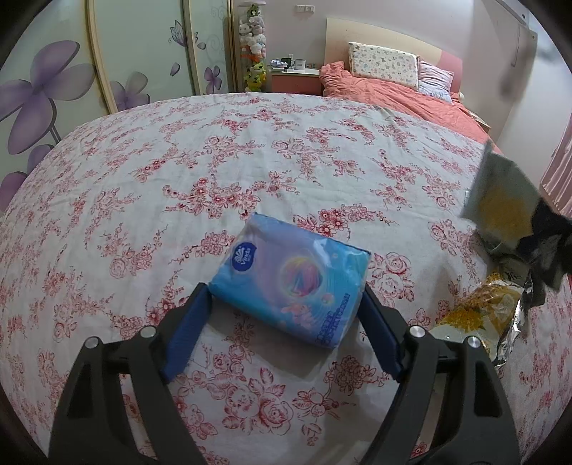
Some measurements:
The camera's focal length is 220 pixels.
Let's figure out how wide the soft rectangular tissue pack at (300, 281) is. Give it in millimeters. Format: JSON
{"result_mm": 48}
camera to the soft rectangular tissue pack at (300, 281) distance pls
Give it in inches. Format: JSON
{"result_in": 3.8}
